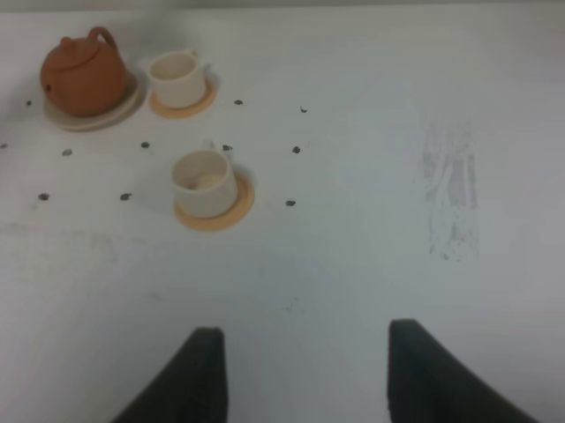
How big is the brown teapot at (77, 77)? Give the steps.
Physical size ≈ 8.6 cm
Endpoints: (44, 91), (122, 59)
Size in pixels = sqrt((122 - 44)^2 + (91 - 59)^2) = 84 px
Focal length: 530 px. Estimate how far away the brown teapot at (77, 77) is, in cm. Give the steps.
Depth = focal length * physical size / size in pixels = 530 * 8.6 / 84 = 54.3 cm
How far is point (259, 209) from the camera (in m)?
0.480
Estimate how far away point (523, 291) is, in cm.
39.9
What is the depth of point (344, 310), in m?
0.404
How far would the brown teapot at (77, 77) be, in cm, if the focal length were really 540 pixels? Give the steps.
Depth = focal length * physical size / size in pixels = 540 * 8.6 / 84 = 55.3 cm
